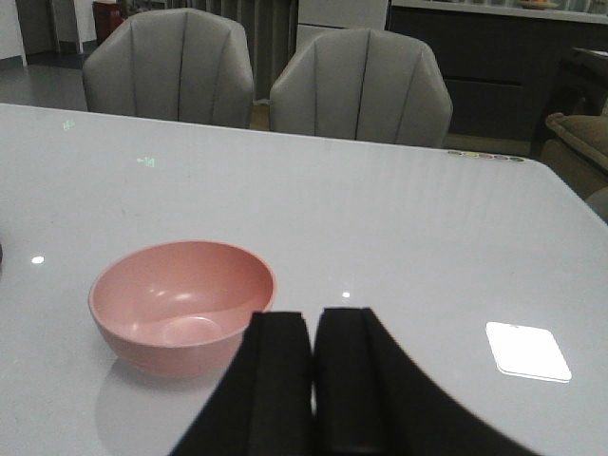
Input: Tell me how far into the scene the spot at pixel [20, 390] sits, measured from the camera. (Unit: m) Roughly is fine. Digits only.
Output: 0.33
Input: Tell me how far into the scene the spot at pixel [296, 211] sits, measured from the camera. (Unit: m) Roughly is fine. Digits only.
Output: 0.61
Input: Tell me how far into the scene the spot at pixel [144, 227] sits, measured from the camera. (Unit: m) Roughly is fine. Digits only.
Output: 0.55
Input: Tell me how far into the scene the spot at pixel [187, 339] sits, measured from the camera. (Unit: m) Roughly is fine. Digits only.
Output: 0.37
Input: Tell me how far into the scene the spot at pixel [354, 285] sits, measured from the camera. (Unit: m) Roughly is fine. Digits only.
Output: 0.47
